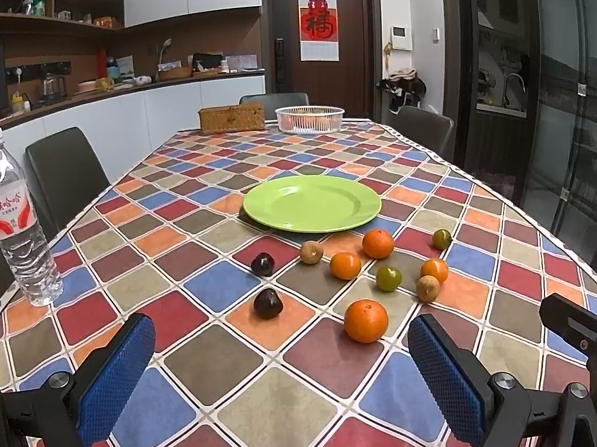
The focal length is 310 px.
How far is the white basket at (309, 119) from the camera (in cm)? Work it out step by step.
Real span: about 23.4 cm
Edge pixels: (277, 121), (342, 118)
Span in pixels = sqrt((342 - 277)^2 + (121 - 118)^2) = 65 px
Distance = focal length * real span / span in pixels = 310 * 23.4 / 65 = 111.6 cm
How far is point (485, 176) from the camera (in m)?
1.95
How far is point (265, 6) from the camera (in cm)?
191.6
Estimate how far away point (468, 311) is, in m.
0.27
